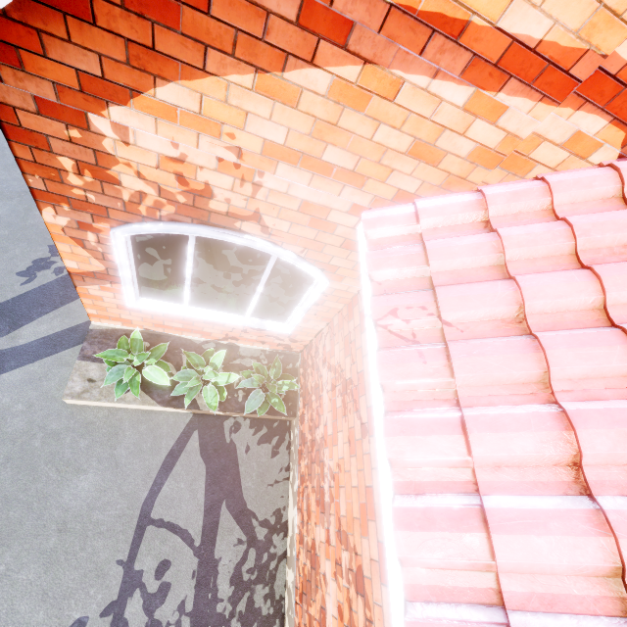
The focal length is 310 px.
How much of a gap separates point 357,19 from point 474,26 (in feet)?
1.83

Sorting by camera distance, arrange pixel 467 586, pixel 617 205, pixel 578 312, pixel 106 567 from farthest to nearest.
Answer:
pixel 106 567, pixel 617 205, pixel 578 312, pixel 467 586

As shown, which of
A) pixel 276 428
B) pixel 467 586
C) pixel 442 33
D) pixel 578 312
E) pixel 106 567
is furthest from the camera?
pixel 276 428

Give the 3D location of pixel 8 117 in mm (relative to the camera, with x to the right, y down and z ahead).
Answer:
(-1792, -1153, 1841)

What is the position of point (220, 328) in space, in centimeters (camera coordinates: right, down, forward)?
(-126, 21, 427)

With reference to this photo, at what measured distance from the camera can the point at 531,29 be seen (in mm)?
1488

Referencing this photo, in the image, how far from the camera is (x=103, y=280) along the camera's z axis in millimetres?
3285

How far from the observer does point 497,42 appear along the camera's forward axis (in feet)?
5.02

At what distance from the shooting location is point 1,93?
5.68ft

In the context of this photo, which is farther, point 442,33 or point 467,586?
point 442,33

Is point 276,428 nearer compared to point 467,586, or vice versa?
point 467,586

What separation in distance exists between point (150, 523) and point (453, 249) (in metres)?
4.33

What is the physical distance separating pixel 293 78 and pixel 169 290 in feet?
8.44

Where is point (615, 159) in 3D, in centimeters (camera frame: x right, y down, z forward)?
(199, -102, 207)

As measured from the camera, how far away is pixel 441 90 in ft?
5.63

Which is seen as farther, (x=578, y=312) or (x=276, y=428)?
(x=276, y=428)

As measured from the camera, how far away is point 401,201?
2.38 metres

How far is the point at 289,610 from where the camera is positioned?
11.9 ft

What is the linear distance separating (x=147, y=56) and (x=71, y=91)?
520 mm

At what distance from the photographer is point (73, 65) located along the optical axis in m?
1.62

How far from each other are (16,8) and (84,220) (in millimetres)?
1391

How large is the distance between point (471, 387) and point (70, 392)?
4314 mm

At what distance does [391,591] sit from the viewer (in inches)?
57.8
